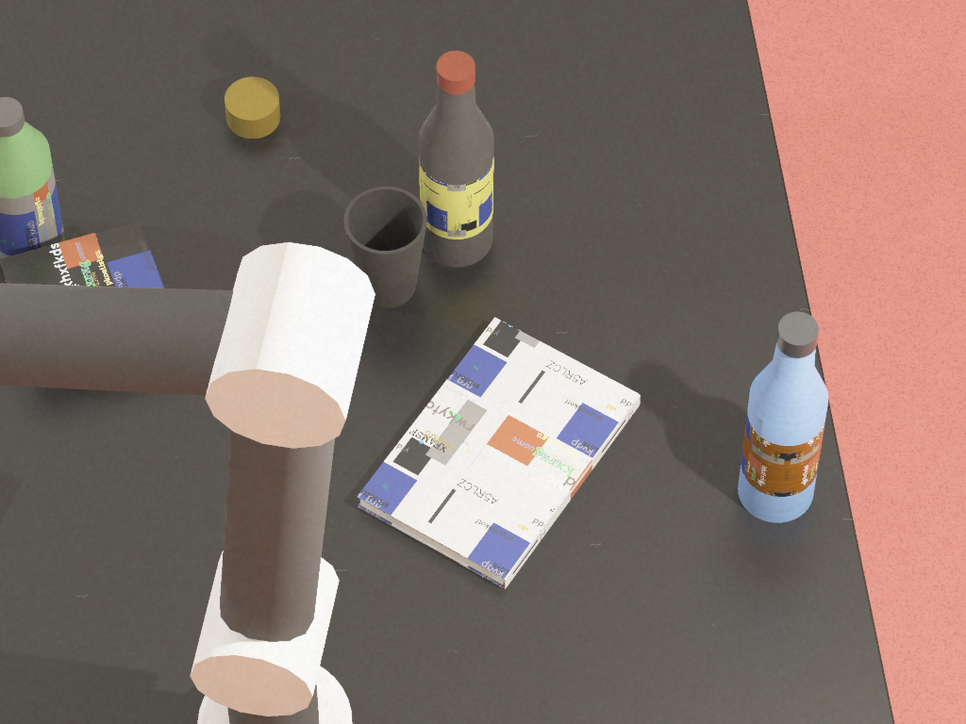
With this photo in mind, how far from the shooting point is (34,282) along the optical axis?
2.81m

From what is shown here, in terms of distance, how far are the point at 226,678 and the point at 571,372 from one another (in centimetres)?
47.6

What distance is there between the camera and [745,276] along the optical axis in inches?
113.96

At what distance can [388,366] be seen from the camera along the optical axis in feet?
9.34

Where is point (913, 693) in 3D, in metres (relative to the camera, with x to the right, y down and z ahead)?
(0.416, 0.321, 3.397)

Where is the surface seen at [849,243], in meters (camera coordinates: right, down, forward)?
(0.385, -0.124, 3.688)

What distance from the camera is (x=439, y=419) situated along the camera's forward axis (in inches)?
110.22

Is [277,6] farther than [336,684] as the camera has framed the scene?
Yes

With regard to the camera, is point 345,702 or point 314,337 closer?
point 314,337

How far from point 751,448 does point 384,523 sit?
0.30 meters

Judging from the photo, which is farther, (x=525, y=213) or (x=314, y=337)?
(x=525, y=213)

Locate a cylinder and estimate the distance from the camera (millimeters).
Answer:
(252, 107), 2956 millimeters

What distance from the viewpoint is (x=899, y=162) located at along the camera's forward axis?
147.47 inches

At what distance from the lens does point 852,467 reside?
3537mm

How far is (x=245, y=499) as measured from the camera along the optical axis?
7.562 feet

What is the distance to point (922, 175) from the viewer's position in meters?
3.74

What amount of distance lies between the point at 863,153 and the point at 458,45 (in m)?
0.84

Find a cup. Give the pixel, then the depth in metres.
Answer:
(387,241), 2.878 metres

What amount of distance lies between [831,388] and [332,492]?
0.94 m
